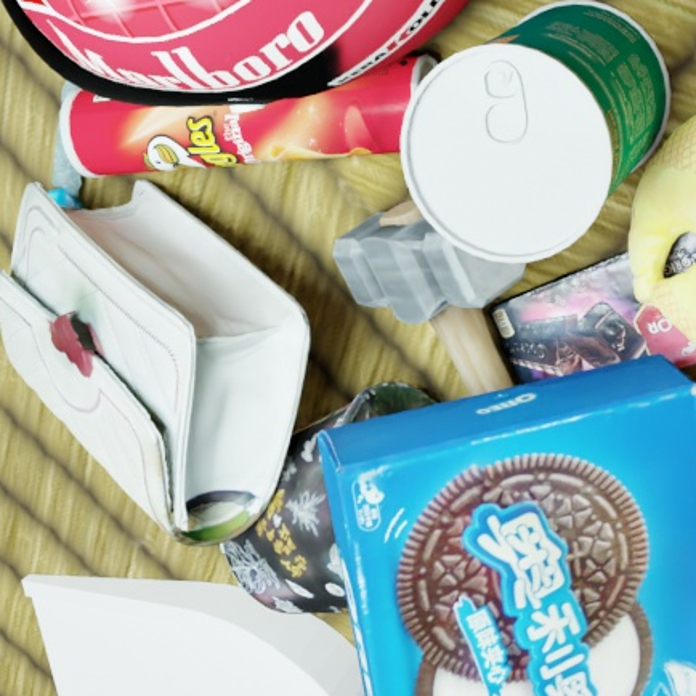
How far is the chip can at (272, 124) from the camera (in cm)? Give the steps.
Edge pixels: (58, 138), (408, 105)
Actual span across the view ≈ 19.6 cm
Apparent span = sqrt((408 - 58)^2 + (138 - 105)^2) = 352 px
Focal length ≈ 1470 px
Distance = focal length * actual span / apparent span = 1470 * 19.6 / 352 = 81.9 cm
